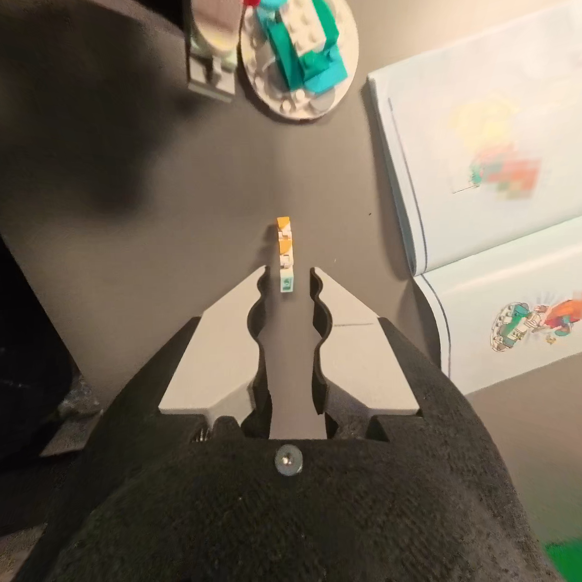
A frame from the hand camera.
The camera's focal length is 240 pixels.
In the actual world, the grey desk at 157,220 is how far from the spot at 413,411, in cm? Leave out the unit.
16.1

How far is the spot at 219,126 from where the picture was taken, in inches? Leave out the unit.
5.5

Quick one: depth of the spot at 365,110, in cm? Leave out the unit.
14.6

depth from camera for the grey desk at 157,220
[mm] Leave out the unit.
150

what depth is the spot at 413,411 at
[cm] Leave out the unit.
6.3

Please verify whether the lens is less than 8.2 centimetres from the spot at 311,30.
no

